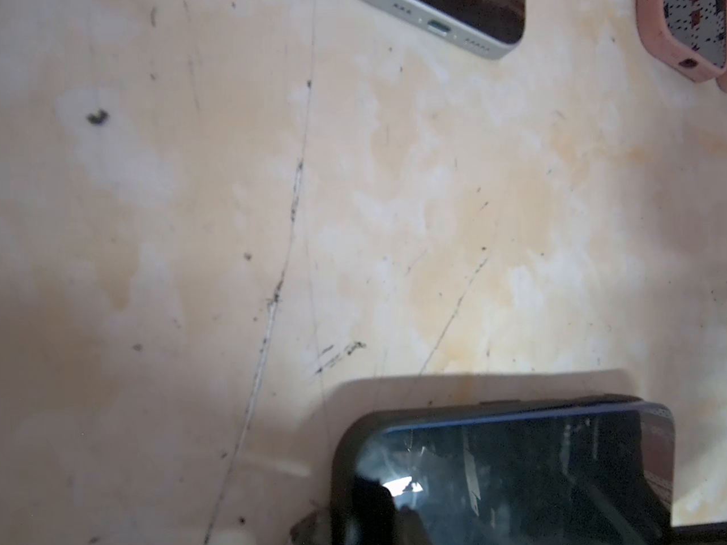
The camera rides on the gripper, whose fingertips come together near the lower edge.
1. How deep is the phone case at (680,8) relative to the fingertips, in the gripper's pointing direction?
6.4 in
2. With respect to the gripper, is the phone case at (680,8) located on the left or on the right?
right
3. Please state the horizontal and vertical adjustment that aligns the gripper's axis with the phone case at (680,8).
6.1 in to the right, 5.1 in up
